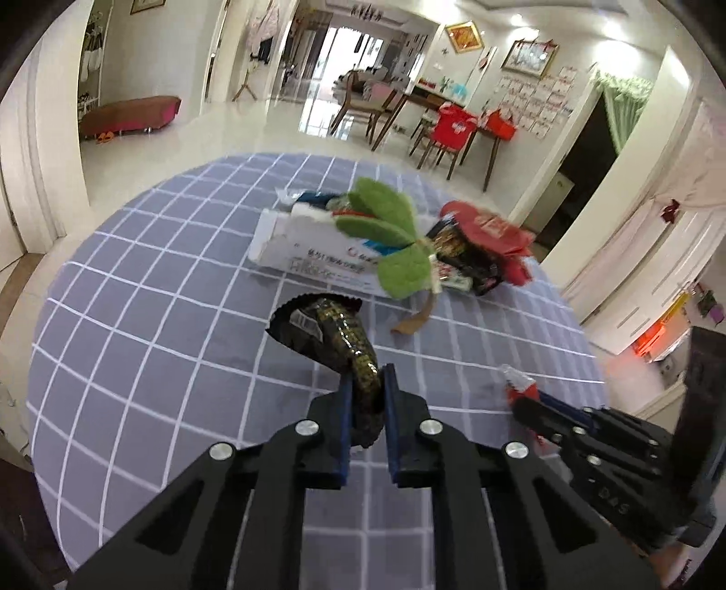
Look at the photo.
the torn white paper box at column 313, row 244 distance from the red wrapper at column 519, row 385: 0.18 m
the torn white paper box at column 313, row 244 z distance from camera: 0.18 m
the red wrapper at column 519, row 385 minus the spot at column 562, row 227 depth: -2.49 m
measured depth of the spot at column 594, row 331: 1.62 m
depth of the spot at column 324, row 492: 0.11 m
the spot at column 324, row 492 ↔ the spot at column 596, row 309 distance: 2.19 m
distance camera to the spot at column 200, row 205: 0.22 m
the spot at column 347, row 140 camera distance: 2.66 m
